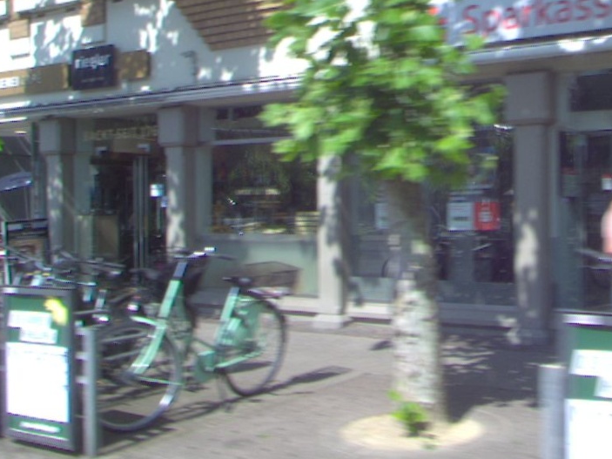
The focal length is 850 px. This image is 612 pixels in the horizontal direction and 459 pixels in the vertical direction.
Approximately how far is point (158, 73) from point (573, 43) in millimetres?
5939

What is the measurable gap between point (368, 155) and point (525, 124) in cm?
367

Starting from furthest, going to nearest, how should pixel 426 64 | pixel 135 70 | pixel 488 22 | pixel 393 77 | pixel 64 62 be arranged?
pixel 64 62
pixel 135 70
pixel 488 22
pixel 426 64
pixel 393 77

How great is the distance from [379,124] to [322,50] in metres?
0.59

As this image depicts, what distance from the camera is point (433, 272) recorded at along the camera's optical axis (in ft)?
17.9

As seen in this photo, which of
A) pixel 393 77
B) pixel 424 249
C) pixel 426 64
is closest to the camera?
pixel 393 77

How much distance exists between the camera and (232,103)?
35.9ft

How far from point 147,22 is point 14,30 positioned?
113 inches

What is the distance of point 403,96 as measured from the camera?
465 cm

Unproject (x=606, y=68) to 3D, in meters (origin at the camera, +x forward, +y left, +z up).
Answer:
(7.79, -2.85, 1.47)

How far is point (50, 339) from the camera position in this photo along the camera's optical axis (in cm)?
549

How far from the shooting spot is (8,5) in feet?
44.3

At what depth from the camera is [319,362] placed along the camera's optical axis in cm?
792

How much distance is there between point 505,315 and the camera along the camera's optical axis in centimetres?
862

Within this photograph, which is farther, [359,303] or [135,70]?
[135,70]

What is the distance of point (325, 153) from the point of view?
15.7 feet

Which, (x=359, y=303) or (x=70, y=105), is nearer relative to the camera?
(x=359, y=303)

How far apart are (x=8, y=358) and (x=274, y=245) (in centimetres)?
518

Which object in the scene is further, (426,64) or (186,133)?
(186,133)

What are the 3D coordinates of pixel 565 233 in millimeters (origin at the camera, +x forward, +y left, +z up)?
(8737, -2734, -44)

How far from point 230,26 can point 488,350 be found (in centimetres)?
501

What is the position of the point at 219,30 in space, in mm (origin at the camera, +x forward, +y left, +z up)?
(10660, 1023, 2356)

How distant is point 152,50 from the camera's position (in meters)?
11.7
